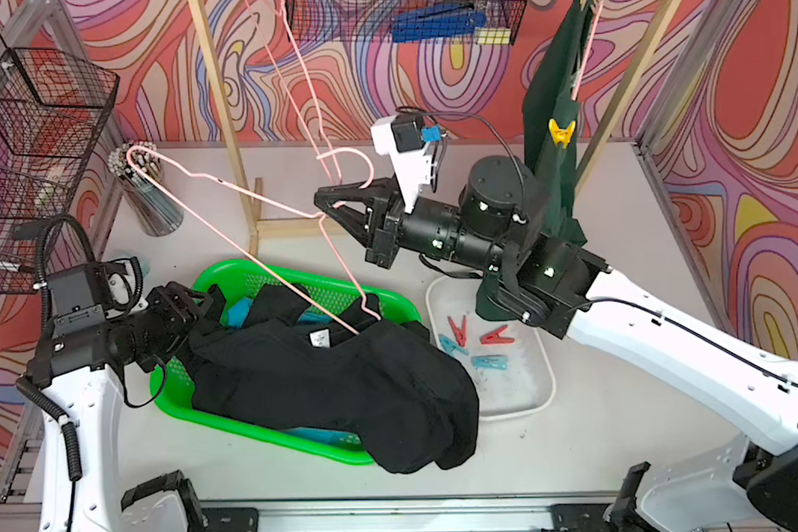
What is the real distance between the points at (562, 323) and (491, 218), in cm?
11.7
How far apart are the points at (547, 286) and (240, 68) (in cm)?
82.4
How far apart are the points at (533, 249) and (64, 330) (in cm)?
49.9
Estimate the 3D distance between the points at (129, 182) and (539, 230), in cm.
72.2
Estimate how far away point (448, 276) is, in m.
0.570
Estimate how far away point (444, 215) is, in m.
0.551
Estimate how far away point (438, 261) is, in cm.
57.8
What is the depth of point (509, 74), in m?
1.142
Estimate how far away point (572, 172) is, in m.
0.969
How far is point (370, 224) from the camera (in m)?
0.561
